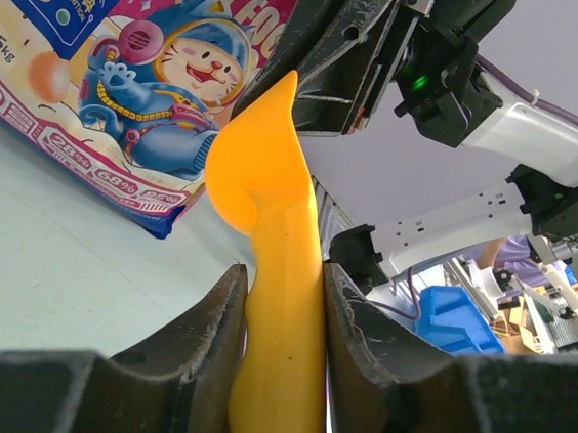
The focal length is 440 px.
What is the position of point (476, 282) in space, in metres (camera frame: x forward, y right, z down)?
(1.349, 0.576, 0.202)

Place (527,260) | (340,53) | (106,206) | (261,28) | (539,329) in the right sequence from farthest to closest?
(539,329) > (527,260) > (106,206) > (261,28) > (340,53)

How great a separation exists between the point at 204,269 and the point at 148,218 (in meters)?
0.107

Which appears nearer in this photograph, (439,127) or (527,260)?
(439,127)

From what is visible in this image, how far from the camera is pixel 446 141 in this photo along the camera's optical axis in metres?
0.380

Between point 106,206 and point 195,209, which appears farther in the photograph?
point 195,209

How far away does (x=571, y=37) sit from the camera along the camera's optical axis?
66.5 centimetres

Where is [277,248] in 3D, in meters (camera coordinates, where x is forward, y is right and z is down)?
(0.138, -0.004, 0.010)

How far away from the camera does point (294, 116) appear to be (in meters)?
0.259

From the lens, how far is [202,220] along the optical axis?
589 mm

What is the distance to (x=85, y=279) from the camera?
0.415 meters

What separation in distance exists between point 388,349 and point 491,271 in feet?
4.899

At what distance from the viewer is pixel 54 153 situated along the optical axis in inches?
15.56

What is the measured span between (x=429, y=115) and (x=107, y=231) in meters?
0.336

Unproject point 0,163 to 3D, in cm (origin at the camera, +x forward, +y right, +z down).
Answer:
(40.3, -26.4, -4.9)

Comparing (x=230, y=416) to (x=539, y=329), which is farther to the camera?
(x=539, y=329)

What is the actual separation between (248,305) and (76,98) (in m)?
0.302

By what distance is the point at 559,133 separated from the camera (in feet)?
1.382

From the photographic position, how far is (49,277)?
0.388 meters

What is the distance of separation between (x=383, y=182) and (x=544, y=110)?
1.581 feet

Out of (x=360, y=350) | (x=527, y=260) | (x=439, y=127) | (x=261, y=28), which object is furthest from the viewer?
(x=527, y=260)

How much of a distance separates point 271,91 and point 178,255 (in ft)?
1.200

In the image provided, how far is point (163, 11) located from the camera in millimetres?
303
